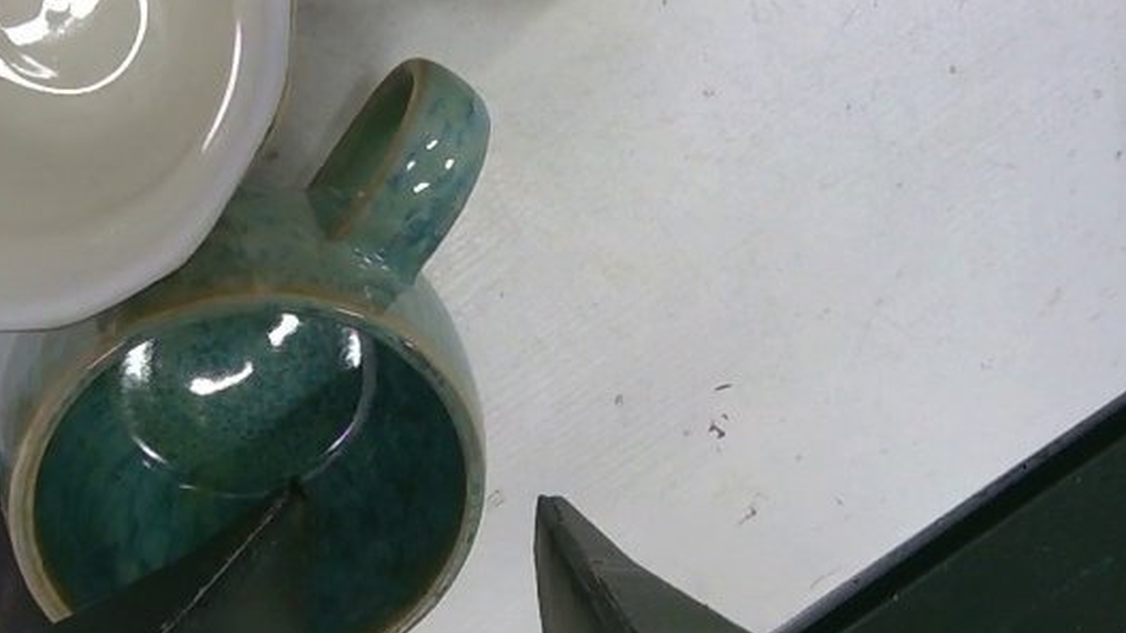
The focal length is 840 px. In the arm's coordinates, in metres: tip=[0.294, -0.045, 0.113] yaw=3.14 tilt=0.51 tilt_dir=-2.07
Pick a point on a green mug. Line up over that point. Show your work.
Green mug: at (297, 356)
Spot straight below the gripper: (345, 331)
Error right in the picture ≈ -0.014 m
Error up in the picture ≈ -0.006 m
Picture right, in the arm's axes = (cos(yaw), sin(yaw)) = (cos(3.14), sin(3.14)) = (-1.000, 0.002)
Picture up, in the arm's axes = (-sin(yaw), cos(yaw)) = (-0.002, -1.000)
Move = error right × picture right + error up × picture up = -0.014 × (-1.000, 0.002) + (-0.006) × (-0.002, -1.000) = (0.014, 0.006) m
Goal = tip + move = (0.294, -0.045) + (0.014, 0.006) = (0.308, -0.039) m
Distance to move = √(0.014² + 0.006²) = 0.015 m
Lined up before moving (within 0.02 m)? 0.015 < 0.02, so yes
